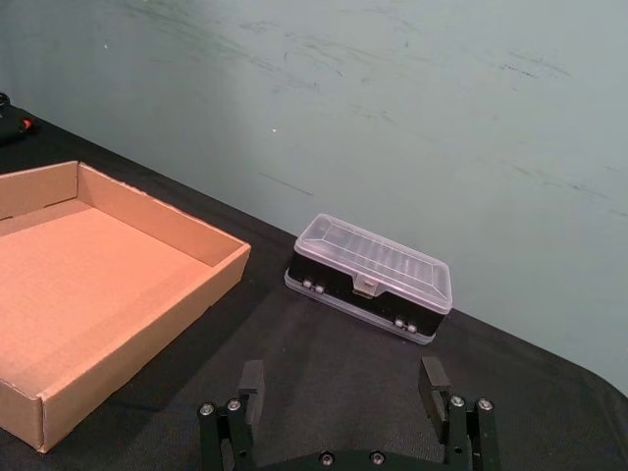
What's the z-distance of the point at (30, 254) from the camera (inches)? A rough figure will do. 12 in
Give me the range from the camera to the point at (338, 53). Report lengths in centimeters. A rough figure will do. 64 cm
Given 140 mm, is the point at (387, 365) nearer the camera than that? no
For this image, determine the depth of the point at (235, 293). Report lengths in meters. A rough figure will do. 0.35 m
